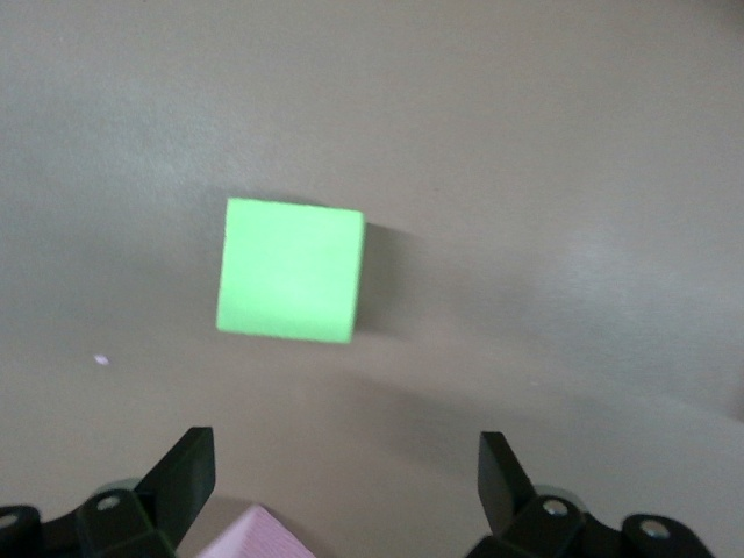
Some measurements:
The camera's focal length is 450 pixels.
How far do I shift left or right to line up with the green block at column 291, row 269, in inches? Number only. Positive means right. -1.1
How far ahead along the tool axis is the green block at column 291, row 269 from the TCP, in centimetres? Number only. 4.0
